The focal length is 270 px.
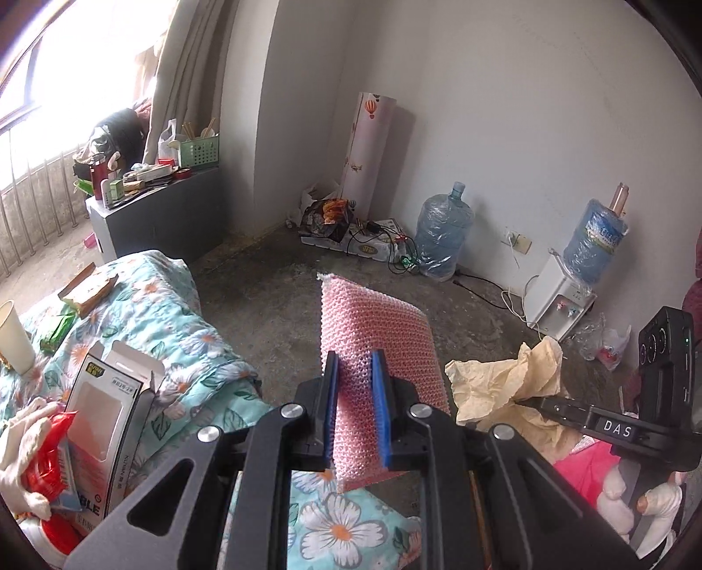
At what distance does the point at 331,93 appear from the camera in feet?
3.801

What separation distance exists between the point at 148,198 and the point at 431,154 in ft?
4.183

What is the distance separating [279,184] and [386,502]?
135.2 cm

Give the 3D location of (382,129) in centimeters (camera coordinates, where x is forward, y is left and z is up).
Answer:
(107.8, -14.7, 77.2)

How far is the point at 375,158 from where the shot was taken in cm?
118.0

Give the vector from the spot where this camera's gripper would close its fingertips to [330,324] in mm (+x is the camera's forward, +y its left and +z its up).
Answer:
(9, 10, 20)

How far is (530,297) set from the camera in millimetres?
1237

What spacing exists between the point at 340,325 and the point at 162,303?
0.282 m

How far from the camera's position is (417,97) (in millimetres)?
1051

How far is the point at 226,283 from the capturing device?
39.39 inches

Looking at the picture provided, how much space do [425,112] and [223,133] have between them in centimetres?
98.2

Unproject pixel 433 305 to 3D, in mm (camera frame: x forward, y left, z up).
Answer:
(1144, -361, -45)

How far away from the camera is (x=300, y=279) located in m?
1.103

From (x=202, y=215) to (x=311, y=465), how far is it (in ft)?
3.881

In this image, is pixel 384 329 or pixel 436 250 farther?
pixel 436 250

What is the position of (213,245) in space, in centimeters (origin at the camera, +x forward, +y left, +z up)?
(113.7, 64.8, 23.5)

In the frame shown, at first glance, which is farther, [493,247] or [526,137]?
[493,247]

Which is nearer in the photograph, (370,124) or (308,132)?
(370,124)

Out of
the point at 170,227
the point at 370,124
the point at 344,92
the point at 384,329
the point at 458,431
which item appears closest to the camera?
the point at 458,431

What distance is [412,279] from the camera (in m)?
1.262

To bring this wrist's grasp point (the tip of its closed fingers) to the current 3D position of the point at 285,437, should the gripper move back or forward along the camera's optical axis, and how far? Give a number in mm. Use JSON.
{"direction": "back", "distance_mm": 64}

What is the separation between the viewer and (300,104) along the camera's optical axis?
1026 millimetres

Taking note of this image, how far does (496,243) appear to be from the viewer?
1.269 meters

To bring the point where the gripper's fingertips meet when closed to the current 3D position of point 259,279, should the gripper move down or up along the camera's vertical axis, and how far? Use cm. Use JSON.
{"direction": "up", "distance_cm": 10.0}

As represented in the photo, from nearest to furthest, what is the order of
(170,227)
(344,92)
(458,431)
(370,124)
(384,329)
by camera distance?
(458,431) → (384,329) → (170,227) → (370,124) → (344,92)

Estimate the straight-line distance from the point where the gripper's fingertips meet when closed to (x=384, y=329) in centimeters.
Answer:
2.7

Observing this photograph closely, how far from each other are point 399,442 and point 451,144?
54.95 inches
